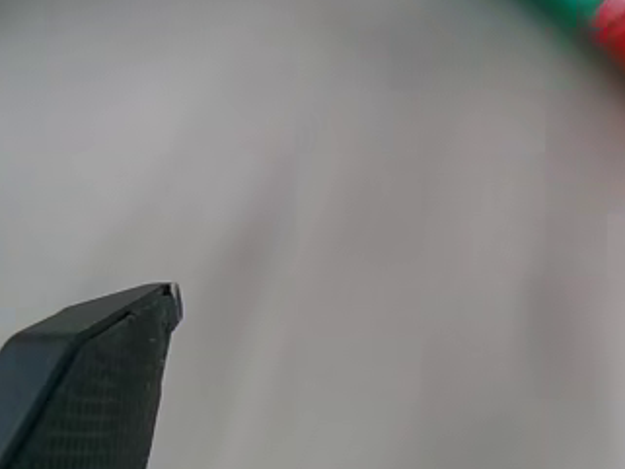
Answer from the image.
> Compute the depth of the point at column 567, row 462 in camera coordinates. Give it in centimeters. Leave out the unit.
16.2
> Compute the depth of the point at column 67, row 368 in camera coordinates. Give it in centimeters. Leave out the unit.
7.3
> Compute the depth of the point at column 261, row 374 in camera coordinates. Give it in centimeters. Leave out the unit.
18.2
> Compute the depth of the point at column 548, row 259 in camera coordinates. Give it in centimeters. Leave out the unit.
20.3
